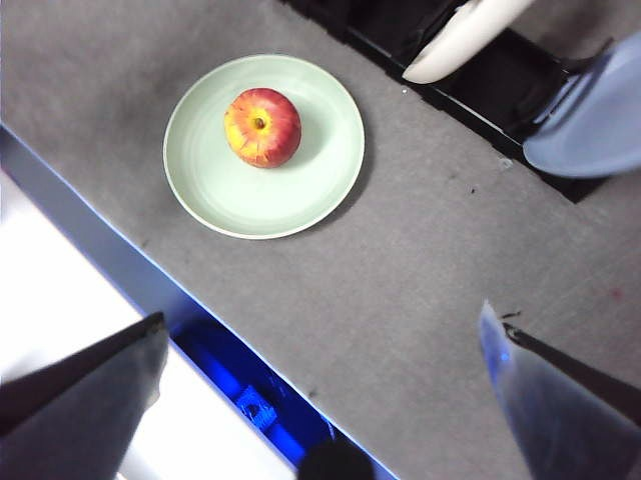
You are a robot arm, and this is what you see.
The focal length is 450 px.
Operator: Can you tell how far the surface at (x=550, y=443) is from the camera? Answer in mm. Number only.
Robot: 100
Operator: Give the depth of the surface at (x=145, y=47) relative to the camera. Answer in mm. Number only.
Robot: 515
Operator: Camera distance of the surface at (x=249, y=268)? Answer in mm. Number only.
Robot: 442
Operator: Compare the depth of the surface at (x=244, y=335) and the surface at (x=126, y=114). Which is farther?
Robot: surface at (x=126, y=114)
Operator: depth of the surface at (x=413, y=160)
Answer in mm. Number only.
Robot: 466
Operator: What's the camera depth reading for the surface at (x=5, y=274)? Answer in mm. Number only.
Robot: 444
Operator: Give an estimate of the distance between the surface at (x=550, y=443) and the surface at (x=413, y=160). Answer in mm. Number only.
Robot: 389
